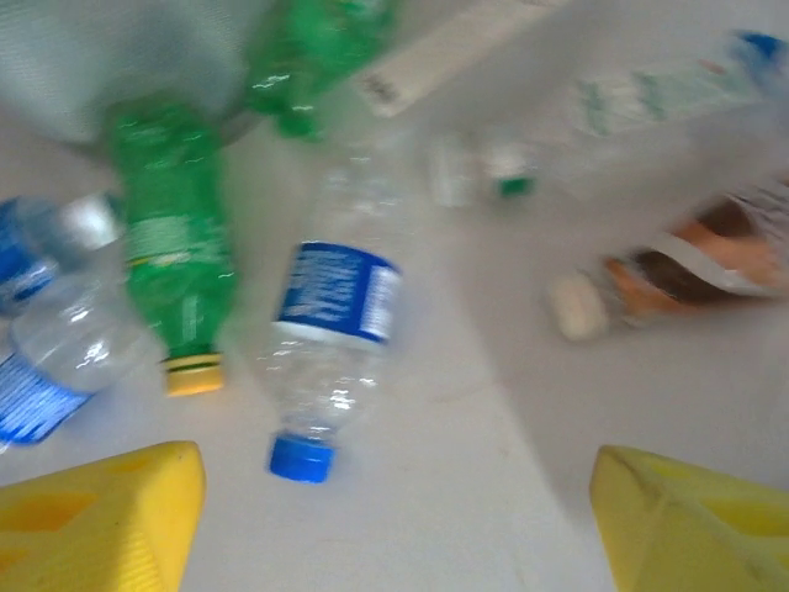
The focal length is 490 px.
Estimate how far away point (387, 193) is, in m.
0.255
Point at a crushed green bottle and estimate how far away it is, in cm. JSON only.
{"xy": [311, 43], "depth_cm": 29.1}
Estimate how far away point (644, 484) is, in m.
0.077
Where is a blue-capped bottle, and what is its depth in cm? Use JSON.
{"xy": [333, 323], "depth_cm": 22.4}
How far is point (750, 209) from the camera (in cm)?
21.2
